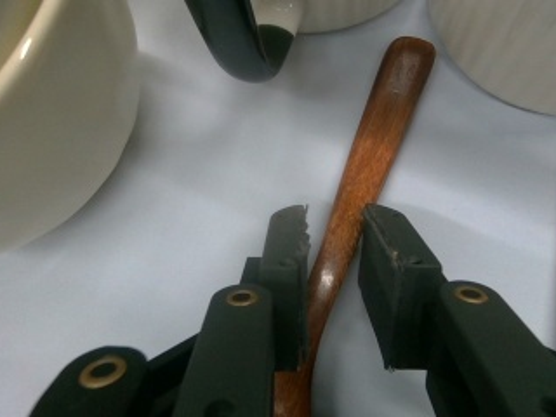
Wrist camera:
1. Is it more than 40 millimeters from the camera to the mug handle at pixel column 237, row 39? Write 1 for yes and 0 for no.
1
2. Depth to the spot at column 244, row 89, please. Report lengths in mm. Answer in a sentence.
Its depth is about 131 millimeters.
3. What depth would a depth sensor at the camera report for the wooden spoon at pixel column 365, row 169 (mm)? Answer in a sentence.
I'd say 114 millimeters.
4. Range to the spot at column 402, row 132 (mm)? Answer in a sentence.
The camera is 115 millimeters from the spot at column 402, row 132.
5. How far into the scene is the spot at column 120, row 330, counting from the camera (mm)? Answer in a sentence.
It's about 114 millimeters away.
6. How far away does the spot at column 153, row 337 sit from the point where this was shot (mm)? Answer in a sentence.
I'd estimate 112 millimeters.
7. The spot at column 270, row 94 closer than 70 millimeters to the lens? Write 1 for yes and 0 for no.
0
